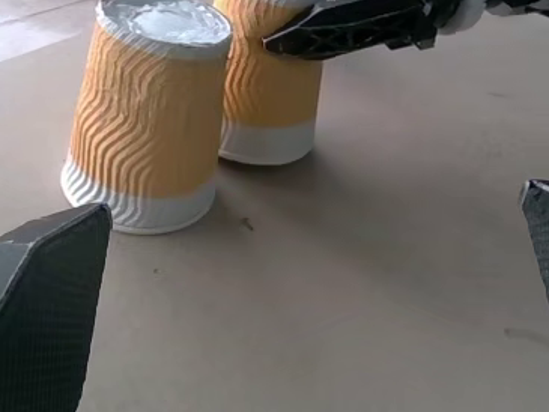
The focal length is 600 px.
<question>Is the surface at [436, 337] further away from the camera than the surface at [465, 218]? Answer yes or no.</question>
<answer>no</answer>
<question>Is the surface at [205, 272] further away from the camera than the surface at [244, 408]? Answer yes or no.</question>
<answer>yes</answer>
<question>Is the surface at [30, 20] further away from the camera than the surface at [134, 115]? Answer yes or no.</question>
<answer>yes</answer>
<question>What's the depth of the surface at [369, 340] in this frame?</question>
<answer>23.8 centimeters</answer>
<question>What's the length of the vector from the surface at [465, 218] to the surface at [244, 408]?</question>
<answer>17.3 centimeters</answer>
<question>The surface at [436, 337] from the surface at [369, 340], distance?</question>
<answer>3.1 centimeters</answer>
